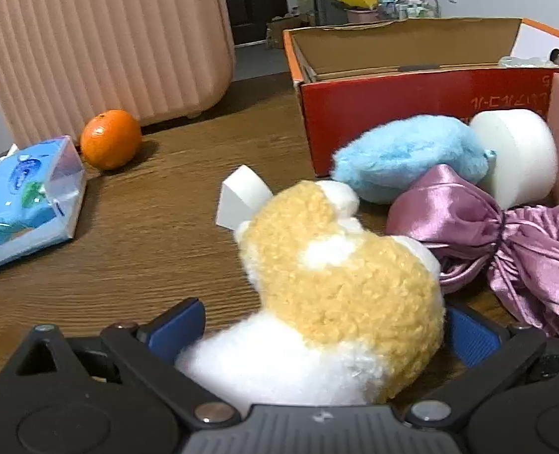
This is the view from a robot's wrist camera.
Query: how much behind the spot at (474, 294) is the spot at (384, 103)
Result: Around 6.3 centimetres, I think.
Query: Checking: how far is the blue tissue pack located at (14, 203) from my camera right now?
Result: That's 23.1 centimetres.
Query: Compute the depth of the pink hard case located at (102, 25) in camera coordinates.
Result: Looks like 30.9 centimetres.
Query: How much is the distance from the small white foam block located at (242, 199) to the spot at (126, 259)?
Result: I'd say 9.4 centimetres.
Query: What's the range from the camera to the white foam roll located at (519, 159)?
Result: Close to 15.9 centimetres.
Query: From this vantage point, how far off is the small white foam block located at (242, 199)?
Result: Approximately 20.6 centimetres.
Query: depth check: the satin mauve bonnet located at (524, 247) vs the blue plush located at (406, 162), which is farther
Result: The blue plush is further away.
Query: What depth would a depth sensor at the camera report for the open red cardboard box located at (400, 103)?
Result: I'd estimate 22.2 centimetres.
